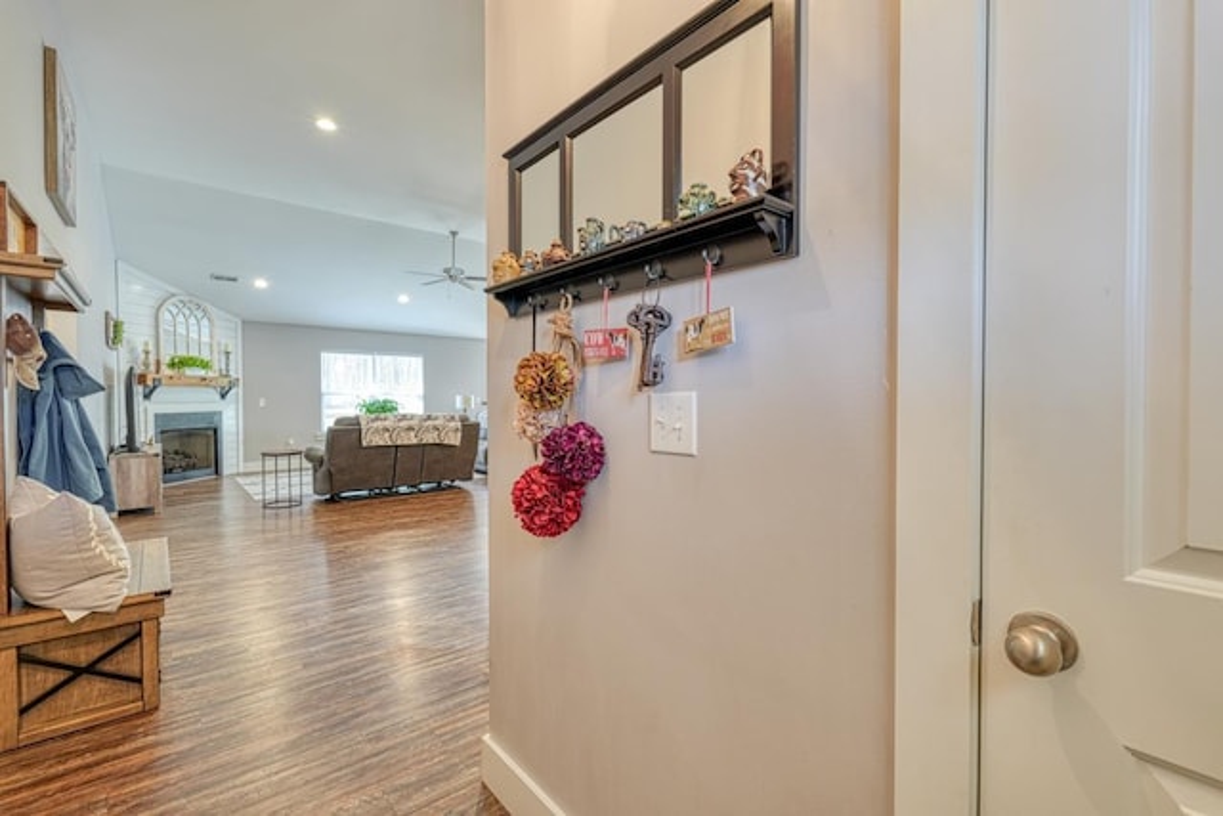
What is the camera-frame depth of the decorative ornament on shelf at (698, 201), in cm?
96.2
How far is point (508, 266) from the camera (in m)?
1.479
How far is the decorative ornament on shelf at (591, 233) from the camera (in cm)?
122.9
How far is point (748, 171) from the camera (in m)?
0.886
